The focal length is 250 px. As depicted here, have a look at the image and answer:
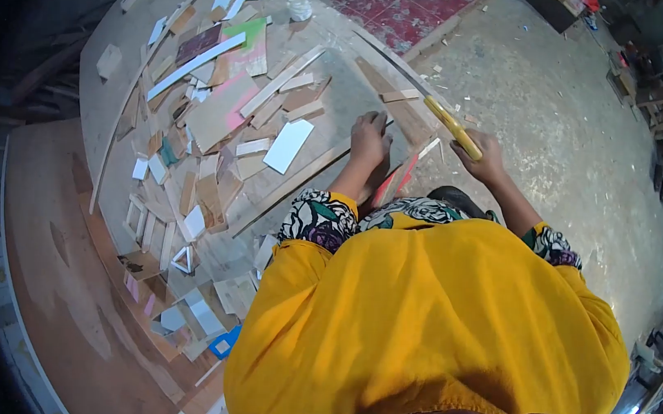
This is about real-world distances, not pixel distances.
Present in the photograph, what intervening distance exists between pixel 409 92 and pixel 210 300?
0.727 m

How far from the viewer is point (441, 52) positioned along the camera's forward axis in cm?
114.6

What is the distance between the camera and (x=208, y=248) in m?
0.626

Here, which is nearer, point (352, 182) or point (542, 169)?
point (352, 182)

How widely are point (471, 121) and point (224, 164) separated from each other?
123.9cm

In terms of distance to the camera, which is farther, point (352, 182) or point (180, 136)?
point (180, 136)

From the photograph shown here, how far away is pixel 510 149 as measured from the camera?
3.740 ft

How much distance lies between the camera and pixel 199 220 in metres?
0.615

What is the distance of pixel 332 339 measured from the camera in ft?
0.626

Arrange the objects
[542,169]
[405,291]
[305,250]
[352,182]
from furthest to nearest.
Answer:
[542,169] > [352,182] > [305,250] > [405,291]

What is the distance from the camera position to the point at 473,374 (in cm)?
12.9

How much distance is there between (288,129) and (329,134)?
10.4 cm

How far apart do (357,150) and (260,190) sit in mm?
261

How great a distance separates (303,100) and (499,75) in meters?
1.299

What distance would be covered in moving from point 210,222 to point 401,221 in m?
0.487

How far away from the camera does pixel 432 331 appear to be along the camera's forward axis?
0.168 m

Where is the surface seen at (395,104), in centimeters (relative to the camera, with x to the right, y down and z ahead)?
(14.5, -24.4, 54.5)

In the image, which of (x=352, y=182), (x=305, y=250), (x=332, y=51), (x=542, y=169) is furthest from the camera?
(x=542, y=169)

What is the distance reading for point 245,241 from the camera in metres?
0.614

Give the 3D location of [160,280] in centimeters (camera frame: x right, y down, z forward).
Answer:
(-57.0, 23.5, 65.8)

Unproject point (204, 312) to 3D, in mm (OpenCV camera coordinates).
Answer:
(-392, 313, 639)

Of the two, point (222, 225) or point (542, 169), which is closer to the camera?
point (222, 225)

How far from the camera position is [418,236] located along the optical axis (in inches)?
11.10
